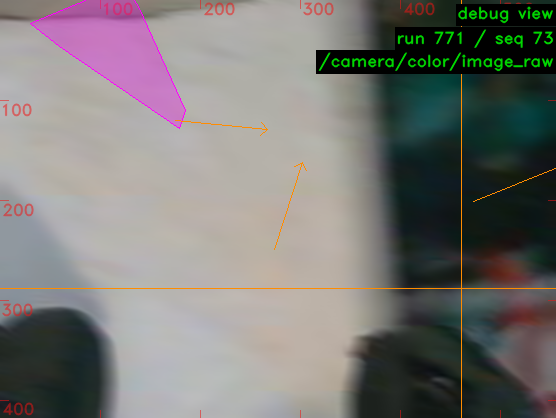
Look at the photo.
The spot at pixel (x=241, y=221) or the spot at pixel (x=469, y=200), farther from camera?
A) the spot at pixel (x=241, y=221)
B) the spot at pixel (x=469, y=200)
A
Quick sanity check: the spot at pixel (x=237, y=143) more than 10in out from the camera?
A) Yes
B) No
A
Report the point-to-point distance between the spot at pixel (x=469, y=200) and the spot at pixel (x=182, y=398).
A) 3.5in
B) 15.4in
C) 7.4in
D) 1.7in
C
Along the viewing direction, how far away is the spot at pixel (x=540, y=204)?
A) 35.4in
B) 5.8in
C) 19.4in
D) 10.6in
D
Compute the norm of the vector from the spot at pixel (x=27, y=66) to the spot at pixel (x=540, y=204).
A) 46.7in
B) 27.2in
B
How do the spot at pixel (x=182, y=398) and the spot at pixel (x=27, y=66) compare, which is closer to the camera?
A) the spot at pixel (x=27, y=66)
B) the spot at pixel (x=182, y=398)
B
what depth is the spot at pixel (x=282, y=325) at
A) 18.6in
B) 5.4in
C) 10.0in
A
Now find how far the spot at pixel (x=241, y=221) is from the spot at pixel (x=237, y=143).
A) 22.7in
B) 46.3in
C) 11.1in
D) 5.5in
D
